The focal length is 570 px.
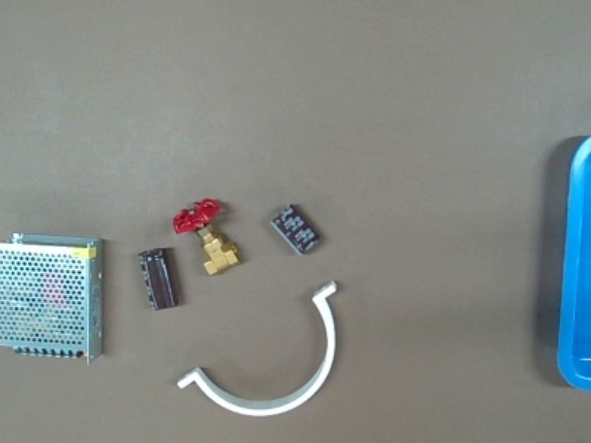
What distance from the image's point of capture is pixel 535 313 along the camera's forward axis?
601 millimetres

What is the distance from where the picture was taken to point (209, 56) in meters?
0.60

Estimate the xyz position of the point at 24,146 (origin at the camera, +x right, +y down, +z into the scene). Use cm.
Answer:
(-28.6, -7.8, 61.4)

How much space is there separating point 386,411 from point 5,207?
1.542 ft

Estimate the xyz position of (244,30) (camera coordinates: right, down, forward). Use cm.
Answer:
(-5.1, -19.1, 59.5)

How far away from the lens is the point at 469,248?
60.0 cm

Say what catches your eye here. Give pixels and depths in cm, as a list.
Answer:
- capacitor (158, 279): 59.5 cm

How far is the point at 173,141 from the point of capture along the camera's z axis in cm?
60.6

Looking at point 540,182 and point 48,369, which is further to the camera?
point 48,369

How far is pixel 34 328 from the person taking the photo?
59.9 centimetres

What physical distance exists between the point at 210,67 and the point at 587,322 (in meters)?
0.48

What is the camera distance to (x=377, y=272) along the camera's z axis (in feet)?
1.99

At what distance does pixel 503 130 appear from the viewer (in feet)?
1.94

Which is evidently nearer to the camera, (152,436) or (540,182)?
(540,182)

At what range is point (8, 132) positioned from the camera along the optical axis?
2.014 ft

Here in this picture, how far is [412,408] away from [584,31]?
42.5cm

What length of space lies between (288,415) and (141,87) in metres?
0.38
